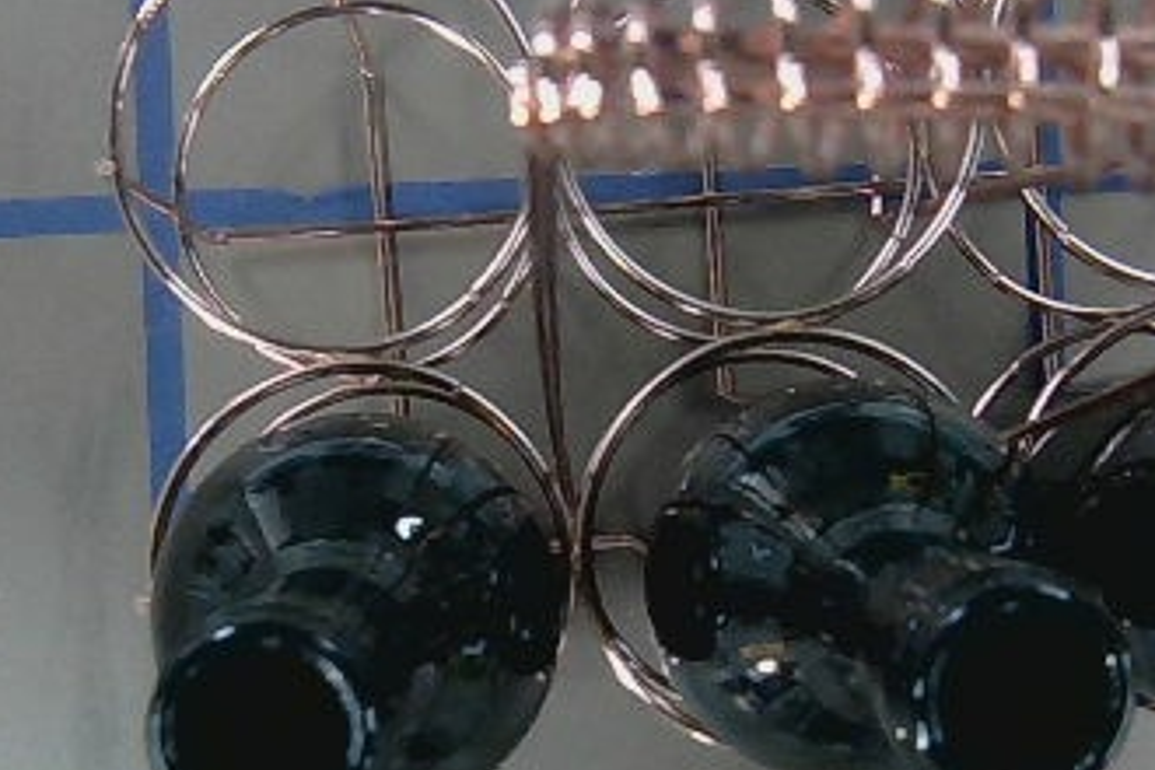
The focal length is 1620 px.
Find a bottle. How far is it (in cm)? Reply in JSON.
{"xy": [355, 586], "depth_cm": 21.1}
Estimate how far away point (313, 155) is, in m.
0.429
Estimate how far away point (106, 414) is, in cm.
43.2
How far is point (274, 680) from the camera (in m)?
0.182
